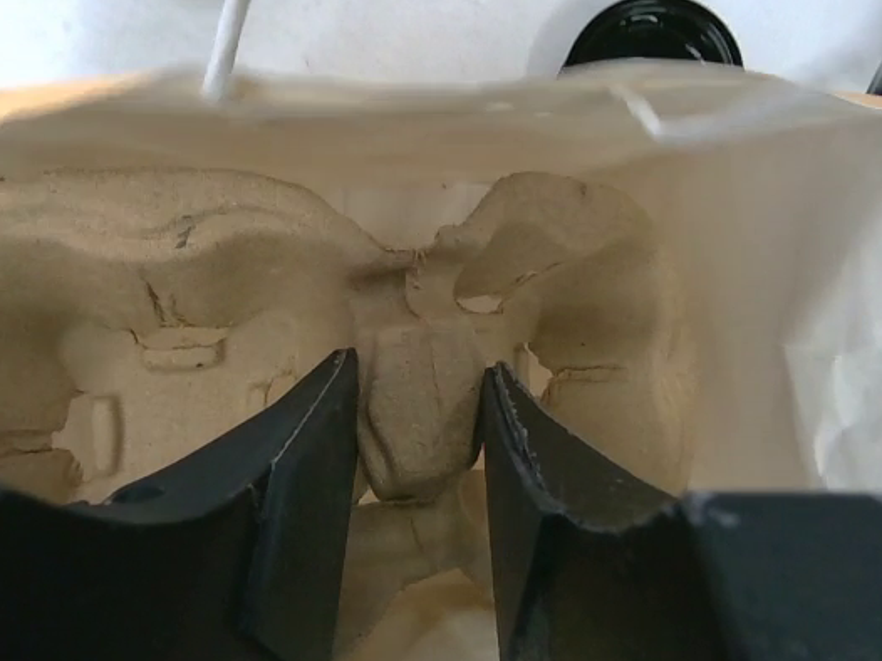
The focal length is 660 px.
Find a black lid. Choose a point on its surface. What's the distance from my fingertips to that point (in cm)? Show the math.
Where the fingertips would meet: pixel (420, 372), depth ≈ 14.9 cm
Black lid: pixel (644, 27), depth ≈ 32.7 cm
Forward = object depth − fingertip depth = 32.7 − 14.9 = 17.8 cm
Right of the fingertips ≈ 10.6 cm
Down from the fingertips ≈ -15.1 cm
Total distance = √(forward² + right² + down²) = √(17.8² + 10.6² + (-15.1)²) = 25.6 cm
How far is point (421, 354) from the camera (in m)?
0.142
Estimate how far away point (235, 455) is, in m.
0.088
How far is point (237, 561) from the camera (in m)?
0.060
